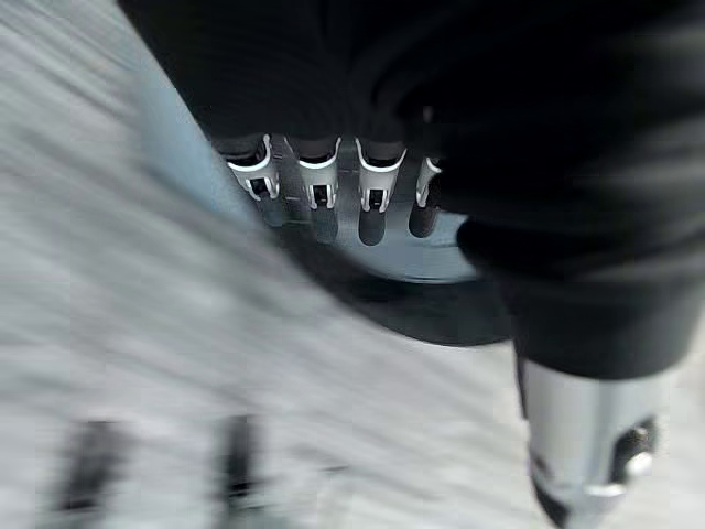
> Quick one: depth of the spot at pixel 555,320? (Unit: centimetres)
7.1
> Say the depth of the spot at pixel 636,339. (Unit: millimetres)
67
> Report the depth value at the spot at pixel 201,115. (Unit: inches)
3.1
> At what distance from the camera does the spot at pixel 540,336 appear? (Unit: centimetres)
7.7
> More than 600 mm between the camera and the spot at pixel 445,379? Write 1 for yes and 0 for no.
1
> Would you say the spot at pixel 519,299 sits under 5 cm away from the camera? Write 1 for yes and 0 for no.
0
